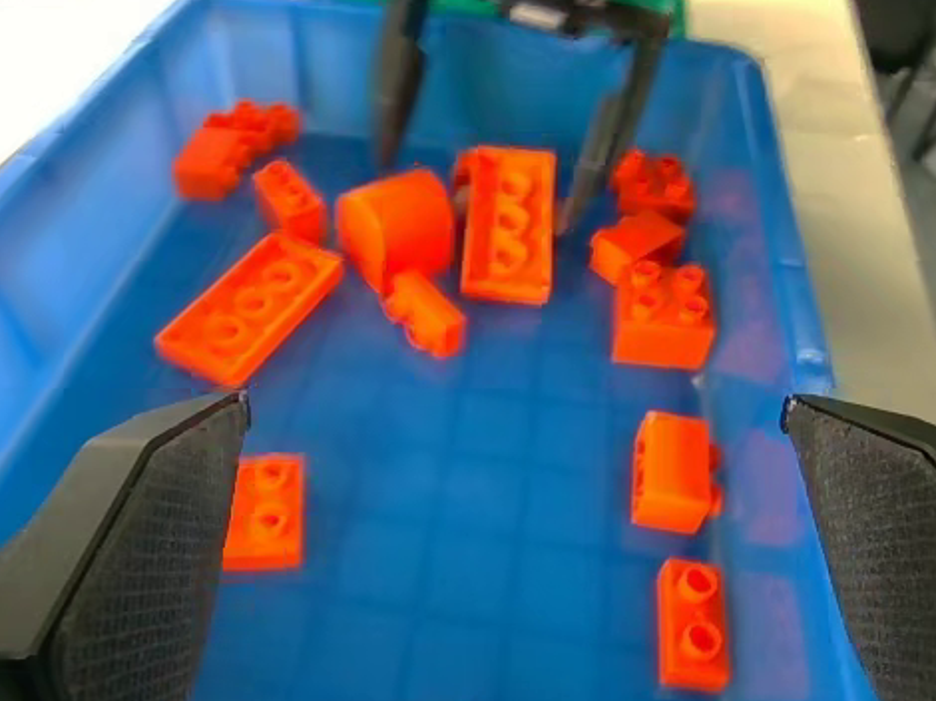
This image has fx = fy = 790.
The breadth of the orange brick at (692, 600) is about 1.6 cm.
